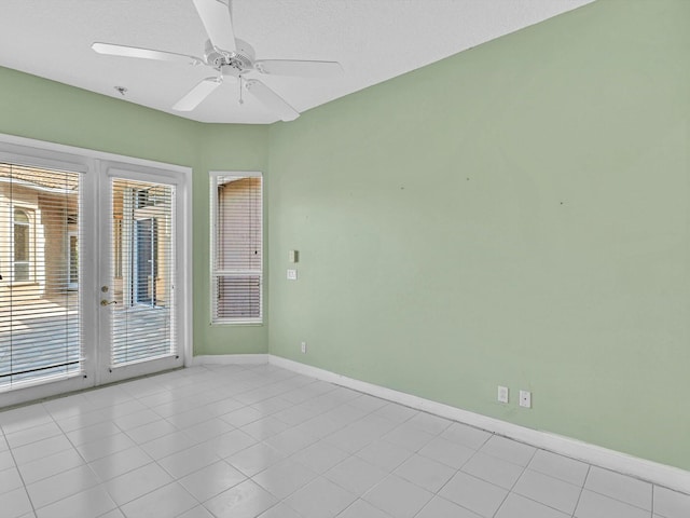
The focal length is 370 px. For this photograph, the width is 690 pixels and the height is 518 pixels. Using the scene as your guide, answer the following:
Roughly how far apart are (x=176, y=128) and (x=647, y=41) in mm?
4262

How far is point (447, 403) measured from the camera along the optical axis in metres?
3.04

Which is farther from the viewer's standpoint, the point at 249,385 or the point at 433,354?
the point at 249,385

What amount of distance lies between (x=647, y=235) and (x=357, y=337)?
241 cm

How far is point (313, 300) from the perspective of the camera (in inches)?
161

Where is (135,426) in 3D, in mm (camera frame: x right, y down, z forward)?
(-1632, 1304, 2881)

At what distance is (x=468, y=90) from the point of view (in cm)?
290

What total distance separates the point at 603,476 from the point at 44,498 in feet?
10.6

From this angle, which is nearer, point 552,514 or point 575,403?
point 552,514

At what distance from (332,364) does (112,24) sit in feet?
11.0

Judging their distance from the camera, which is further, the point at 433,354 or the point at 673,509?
the point at 433,354

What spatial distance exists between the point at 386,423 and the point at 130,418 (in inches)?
82.2

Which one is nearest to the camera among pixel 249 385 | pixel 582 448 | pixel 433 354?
pixel 582 448

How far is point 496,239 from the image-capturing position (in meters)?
2.77

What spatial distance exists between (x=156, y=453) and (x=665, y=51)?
4023mm

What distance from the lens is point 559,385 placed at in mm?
2510

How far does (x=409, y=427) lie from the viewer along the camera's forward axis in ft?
9.47

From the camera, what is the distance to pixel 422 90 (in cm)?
317

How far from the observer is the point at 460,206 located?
2.96m

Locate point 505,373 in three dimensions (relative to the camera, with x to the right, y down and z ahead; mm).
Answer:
(1185, 850, 2740)

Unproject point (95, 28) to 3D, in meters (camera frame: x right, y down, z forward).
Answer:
(-1.72, -1.59, 2.56)

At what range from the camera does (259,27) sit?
100.0 inches

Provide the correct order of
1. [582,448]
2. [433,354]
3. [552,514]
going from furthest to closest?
1. [433,354]
2. [582,448]
3. [552,514]
